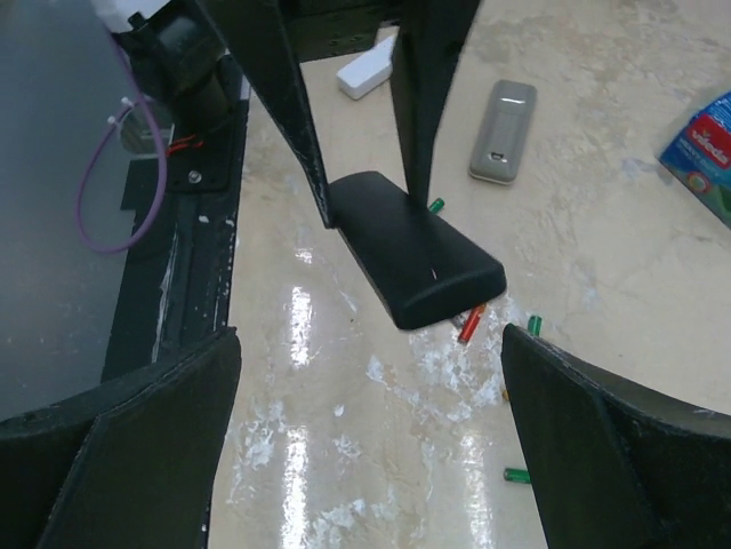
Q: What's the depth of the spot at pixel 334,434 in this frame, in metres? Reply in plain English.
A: The spot at pixel 334,434 has a depth from the camera of 0.386m.
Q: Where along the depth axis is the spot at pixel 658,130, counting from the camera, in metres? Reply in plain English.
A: The spot at pixel 658,130 sits 0.487m from the camera.
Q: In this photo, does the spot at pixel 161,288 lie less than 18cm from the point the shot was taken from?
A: no
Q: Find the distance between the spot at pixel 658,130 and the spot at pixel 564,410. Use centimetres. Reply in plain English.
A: Measured point to point, the spot at pixel 658,130 and the spot at pixel 564,410 are 51.0cm apart.
